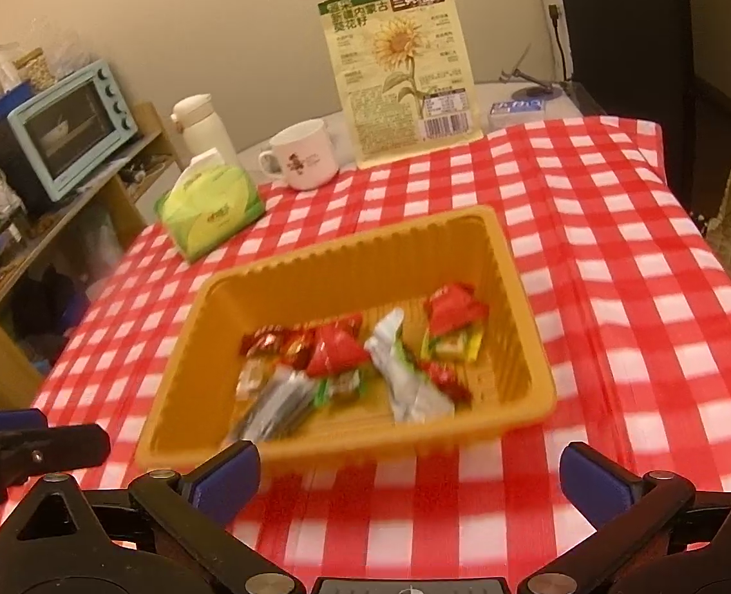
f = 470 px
Operator: Estimate the camera's range to the sunflower-seed bag @ (404, 72).
[A] 0.26 m [B] 0.41 m [C] 0.64 m [D] 0.99 m
Robot: C
Operator: The white mug @ (302, 155): how much farther than the orange plastic basket @ (347, 265)?
[A] 0.44 m [B] 1.55 m [C] 0.24 m [D] 0.83 m
Robot: C
Operator: What is the depth value of the oven @ (70, 129)?
[A] 0.65 m [B] 0.36 m [C] 1.17 m [D] 2.09 m
Robot: C
Operator: Which one's nearer, the green tissue box @ (212, 208) or the dark silver packet @ (276, 406)?
[A] the green tissue box [B] the dark silver packet
Robot: B
